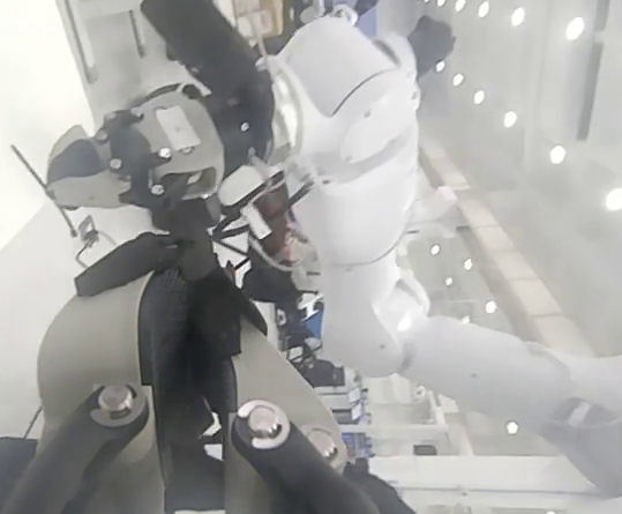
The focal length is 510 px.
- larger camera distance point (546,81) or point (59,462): Point (546,81)
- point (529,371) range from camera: 57 cm
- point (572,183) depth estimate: 584 cm
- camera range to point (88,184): 32 cm
